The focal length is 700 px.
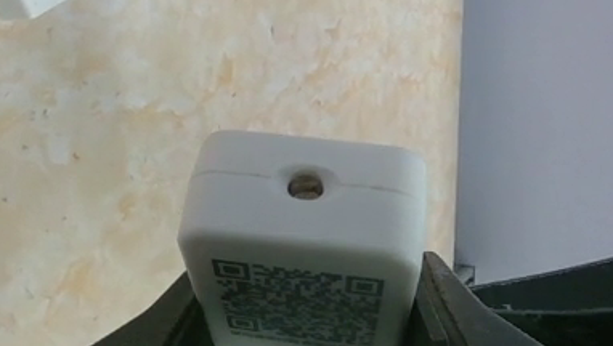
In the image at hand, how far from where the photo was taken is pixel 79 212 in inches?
14.11

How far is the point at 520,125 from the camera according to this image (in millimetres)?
838

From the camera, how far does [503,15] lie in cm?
82.5

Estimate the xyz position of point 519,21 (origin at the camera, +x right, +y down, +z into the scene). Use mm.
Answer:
(252, -179, 816)

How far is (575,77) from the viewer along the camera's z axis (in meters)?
0.794

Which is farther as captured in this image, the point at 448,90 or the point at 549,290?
the point at 448,90

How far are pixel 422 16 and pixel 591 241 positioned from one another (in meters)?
0.347

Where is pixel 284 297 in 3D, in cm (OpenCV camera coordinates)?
(-0.3, 2.0, 11.0)

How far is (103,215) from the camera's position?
1.222 feet

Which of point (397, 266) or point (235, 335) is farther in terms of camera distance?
point (235, 335)

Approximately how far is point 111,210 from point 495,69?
59.2 centimetres

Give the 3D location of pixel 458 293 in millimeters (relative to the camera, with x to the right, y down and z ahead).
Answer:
(26, 20, 116)

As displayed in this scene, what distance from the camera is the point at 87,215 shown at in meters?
0.363

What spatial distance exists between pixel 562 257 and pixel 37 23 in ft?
2.288

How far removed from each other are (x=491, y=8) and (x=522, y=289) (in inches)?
27.12

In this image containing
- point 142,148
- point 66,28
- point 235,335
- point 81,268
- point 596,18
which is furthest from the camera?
point 596,18

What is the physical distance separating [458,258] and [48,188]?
0.669 meters

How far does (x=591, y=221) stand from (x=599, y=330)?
0.668 meters

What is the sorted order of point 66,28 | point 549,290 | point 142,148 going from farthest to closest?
point 142,148, point 66,28, point 549,290

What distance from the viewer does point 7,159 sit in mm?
320

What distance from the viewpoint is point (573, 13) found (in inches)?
30.76

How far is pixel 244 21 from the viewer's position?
1.501 ft

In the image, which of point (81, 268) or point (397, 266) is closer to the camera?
point (397, 266)
